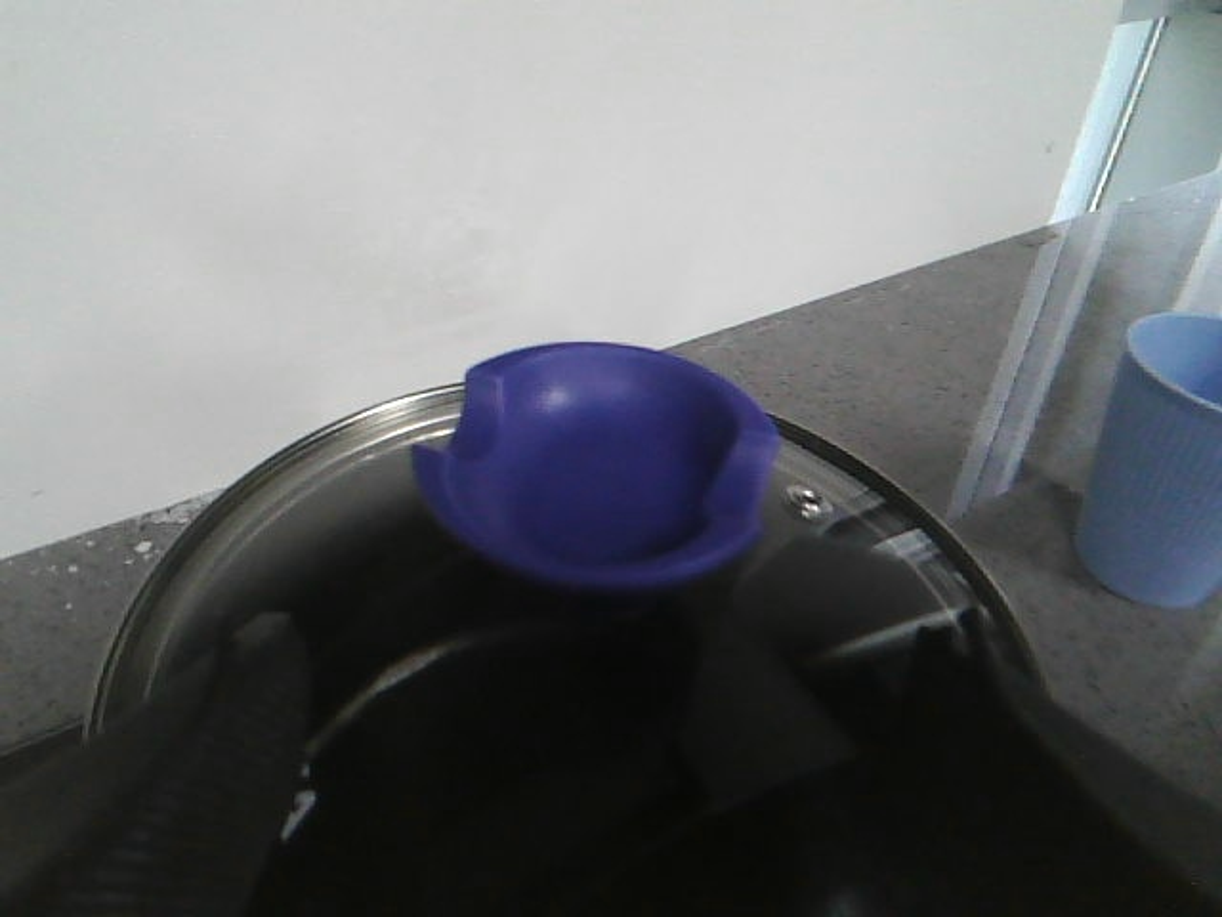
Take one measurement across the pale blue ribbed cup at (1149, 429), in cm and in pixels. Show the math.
Physical span: about 11.9 cm
Endpoints: (1149, 316), (1149, 602)
Span in pixels = 602 - 316 = 286 px
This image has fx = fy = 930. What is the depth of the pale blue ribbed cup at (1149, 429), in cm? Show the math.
Distance from the camera = focal length * physical span / span in pixels = 930 * 11.9 / 286 = 38.7 cm
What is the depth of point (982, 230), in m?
0.677
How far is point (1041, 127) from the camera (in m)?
0.651
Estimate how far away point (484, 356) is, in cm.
48.0
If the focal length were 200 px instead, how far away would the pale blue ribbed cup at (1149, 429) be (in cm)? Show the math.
Distance from the camera = focal length * physical span / span in pixels = 200 * 11.9 / 286 = 8.3 cm
